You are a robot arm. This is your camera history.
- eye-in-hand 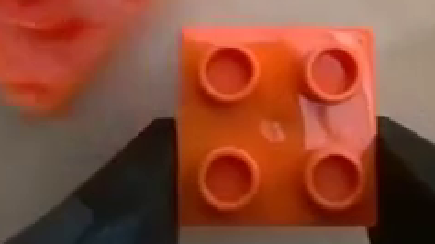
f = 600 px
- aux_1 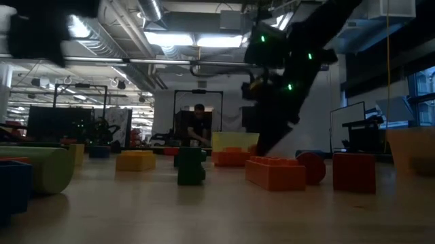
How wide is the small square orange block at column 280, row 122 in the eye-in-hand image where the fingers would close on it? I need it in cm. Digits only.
3.1

